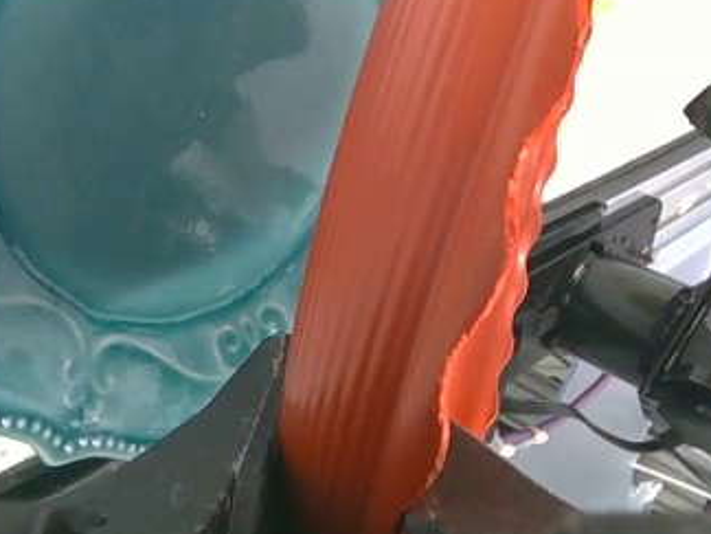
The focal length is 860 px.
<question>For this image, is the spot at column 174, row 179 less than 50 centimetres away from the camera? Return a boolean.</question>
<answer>True</answer>
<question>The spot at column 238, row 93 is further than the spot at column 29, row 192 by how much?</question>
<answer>3.4 centimetres</answer>
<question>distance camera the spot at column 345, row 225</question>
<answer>8.7 centimetres</answer>
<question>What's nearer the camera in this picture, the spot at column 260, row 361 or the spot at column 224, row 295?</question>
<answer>The spot at column 260, row 361</answer>
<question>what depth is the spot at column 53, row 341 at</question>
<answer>21.0 centimetres</answer>
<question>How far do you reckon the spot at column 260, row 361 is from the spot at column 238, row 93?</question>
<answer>12.1 centimetres</answer>
